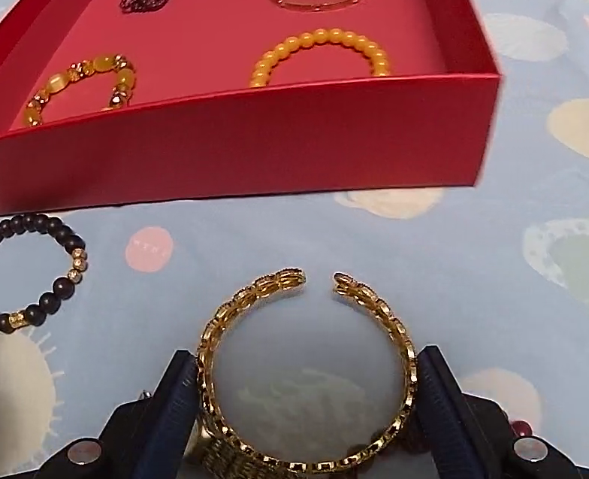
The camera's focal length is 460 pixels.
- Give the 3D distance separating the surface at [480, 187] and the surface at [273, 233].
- The segment joining the surface at [480, 187] and the surface at [273, 233] has a length of 7.5 centimeters.
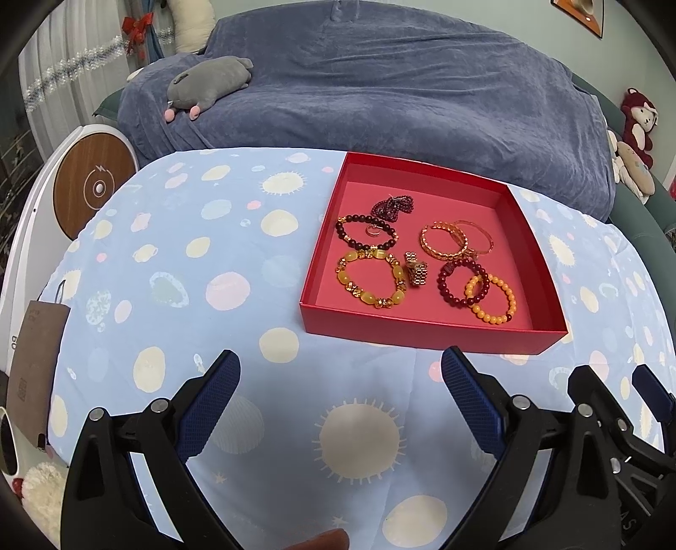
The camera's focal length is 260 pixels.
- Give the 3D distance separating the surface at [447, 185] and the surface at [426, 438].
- The segment joining the surface at [447, 185] and the surface at [426, 438] has a length of 31.6 centimeters.
